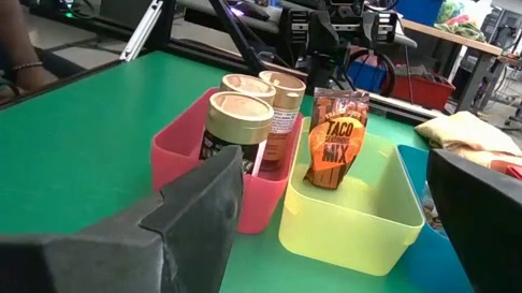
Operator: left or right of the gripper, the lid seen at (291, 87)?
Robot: left
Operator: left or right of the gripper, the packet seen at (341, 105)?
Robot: right
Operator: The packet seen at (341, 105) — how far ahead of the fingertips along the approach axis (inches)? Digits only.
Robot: 10.4
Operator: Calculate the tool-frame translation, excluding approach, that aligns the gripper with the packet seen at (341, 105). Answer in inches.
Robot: right 1.1, down 3.3
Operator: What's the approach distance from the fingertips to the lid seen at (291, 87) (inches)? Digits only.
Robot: 12.8
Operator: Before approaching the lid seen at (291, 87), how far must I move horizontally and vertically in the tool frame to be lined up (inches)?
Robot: left 1.2, down 3.3
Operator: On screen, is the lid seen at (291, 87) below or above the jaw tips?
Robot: above
